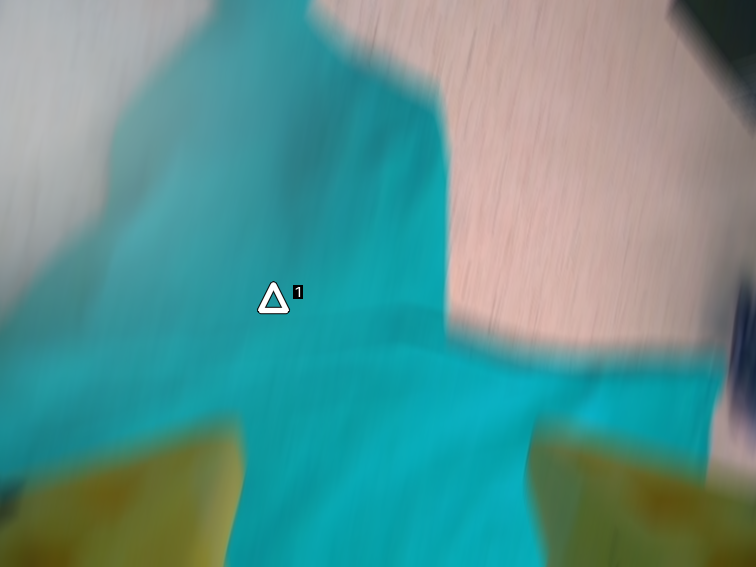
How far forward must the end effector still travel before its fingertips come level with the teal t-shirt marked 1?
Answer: 3 inches
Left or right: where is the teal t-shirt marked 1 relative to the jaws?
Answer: Left
